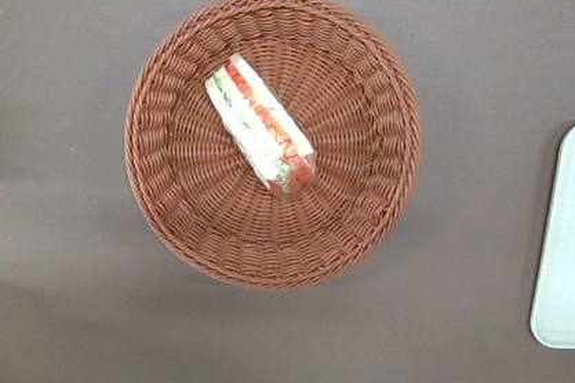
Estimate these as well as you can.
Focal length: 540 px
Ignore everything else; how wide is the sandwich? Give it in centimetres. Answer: 5.2 centimeters
